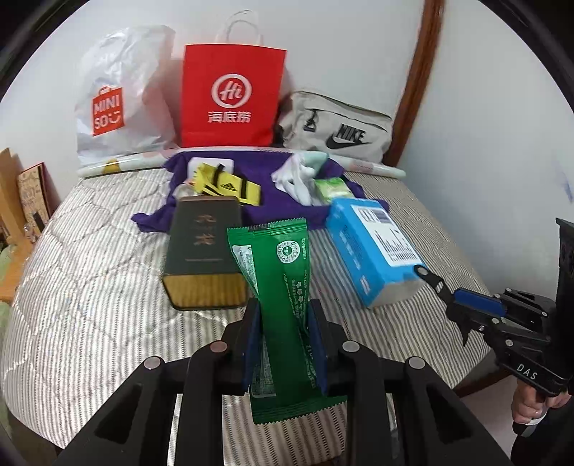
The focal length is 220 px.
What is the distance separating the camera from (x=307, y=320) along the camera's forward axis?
11.4 centimetres

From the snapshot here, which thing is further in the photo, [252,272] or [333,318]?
[333,318]

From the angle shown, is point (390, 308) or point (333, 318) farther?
point (390, 308)

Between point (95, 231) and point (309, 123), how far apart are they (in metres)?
0.519

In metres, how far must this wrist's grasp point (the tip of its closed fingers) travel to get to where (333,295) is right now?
0.146

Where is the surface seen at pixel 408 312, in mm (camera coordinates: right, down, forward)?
(172, 88, 260)

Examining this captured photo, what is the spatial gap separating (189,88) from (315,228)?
41.0 centimetres

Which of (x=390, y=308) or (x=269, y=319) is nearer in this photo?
(x=269, y=319)

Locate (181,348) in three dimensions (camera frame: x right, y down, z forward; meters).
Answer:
(-0.099, 0.097, 0.182)

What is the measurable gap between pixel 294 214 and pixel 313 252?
6.1 centimetres

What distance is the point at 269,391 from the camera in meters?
0.097

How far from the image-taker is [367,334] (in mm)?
231

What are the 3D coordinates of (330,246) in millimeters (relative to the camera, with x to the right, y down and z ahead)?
(71, -3, 324)

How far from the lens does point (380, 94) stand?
22.50 inches

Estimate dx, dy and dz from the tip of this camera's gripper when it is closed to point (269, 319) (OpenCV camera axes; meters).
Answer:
(-0.007, 0.003, -0.017)

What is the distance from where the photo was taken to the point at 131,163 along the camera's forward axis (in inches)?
14.33

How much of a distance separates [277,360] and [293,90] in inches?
23.16

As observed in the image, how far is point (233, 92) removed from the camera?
15.39 inches

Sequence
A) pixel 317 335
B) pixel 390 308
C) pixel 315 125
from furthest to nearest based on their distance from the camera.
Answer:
pixel 315 125 > pixel 390 308 > pixel 317 335

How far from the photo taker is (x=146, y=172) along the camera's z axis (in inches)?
15.09

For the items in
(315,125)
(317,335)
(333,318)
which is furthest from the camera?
(315,125)

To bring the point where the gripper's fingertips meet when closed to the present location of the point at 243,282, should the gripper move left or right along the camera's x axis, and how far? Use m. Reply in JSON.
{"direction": "left", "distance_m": 0.036}

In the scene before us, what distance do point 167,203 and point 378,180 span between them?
531 mm

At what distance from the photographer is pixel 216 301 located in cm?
21.0

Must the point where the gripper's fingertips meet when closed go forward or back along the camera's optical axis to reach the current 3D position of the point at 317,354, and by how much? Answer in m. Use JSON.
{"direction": "back", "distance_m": 0.045}

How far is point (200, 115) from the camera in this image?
412mm
